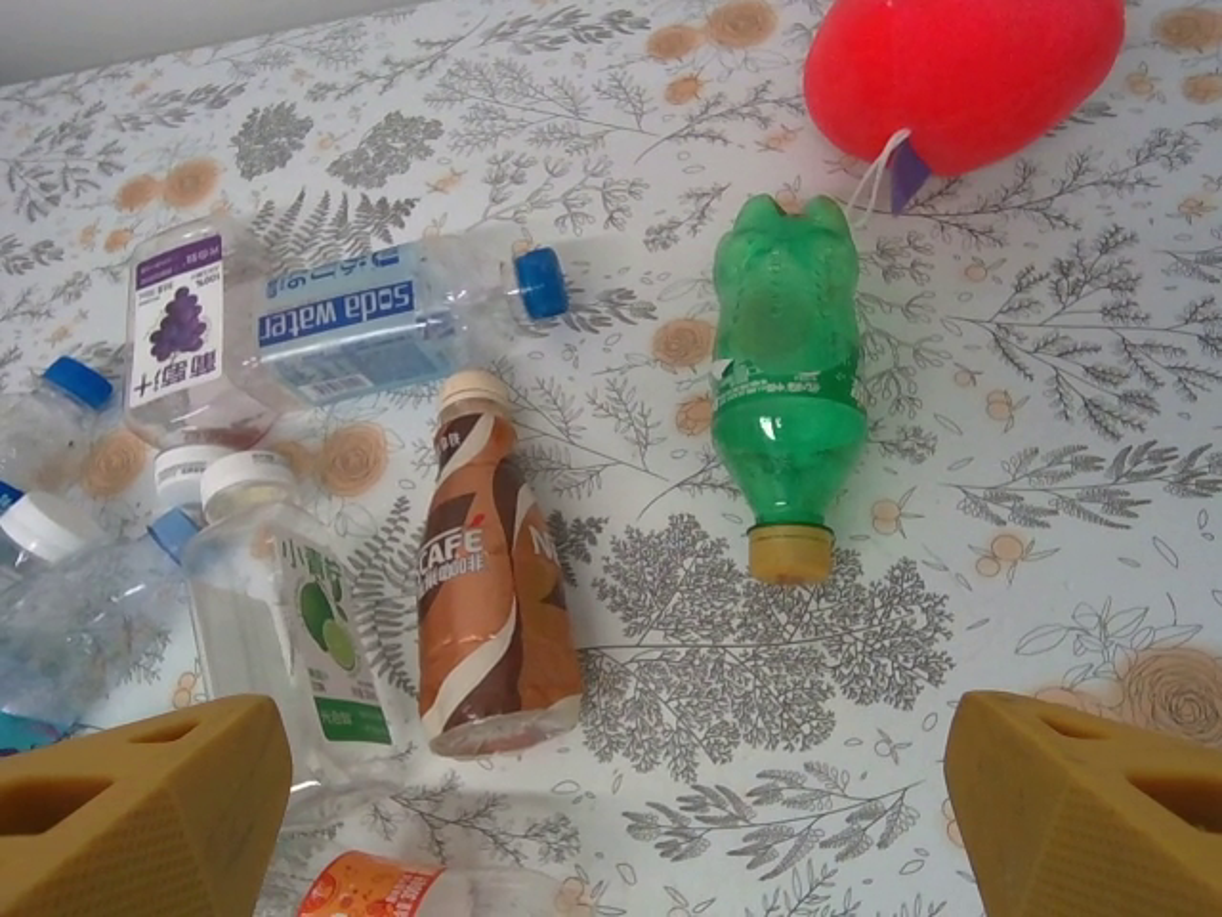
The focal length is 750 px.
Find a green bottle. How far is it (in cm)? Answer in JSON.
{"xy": [787, 419], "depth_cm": 27.8}
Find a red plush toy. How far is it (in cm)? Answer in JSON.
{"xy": [965, 75], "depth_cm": 29.2}
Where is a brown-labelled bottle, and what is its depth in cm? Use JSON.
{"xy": [499, 658], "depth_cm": 26.1}
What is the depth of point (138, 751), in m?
0.075
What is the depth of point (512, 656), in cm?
26.3
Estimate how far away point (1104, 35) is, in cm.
28.9
